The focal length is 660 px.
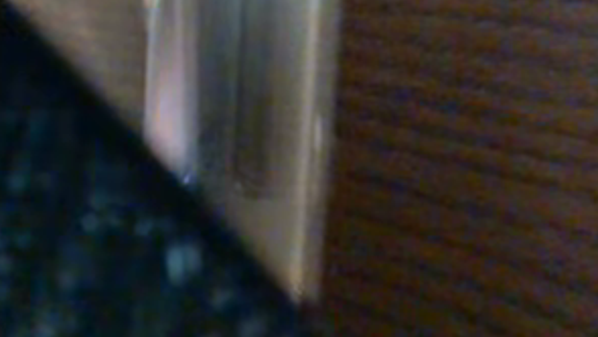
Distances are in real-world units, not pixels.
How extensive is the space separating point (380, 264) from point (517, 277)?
1.9 centimetres

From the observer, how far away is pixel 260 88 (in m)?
0.109

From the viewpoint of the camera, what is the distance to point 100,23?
136 mm

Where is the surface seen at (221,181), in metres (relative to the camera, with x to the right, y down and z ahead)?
(-0.013, 0.002, 0.114)

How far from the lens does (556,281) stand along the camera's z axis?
0.088m

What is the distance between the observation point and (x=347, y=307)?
103 mm

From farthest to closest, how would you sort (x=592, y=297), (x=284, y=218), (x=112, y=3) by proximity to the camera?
(x=112, y=3), (x=284, y=218), (x=592, y=297)

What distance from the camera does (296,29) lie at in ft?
0.348

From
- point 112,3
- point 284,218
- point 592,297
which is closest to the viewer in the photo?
point 592,297

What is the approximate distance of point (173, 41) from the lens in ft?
0.396

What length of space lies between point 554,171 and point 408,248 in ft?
0.069

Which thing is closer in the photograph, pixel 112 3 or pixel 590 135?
pixel 590 135

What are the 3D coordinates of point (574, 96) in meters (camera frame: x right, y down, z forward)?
(0.032, -0.008, 0.087)

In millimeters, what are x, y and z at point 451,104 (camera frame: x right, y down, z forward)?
(20, -8, 95)

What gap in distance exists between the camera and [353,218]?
10.3cm

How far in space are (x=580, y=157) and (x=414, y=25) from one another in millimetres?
28

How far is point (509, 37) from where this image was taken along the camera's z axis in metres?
0.092

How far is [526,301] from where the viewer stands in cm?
8.9

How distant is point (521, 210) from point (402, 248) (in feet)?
0.055

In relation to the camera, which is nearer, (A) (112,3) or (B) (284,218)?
(B) (284,218)
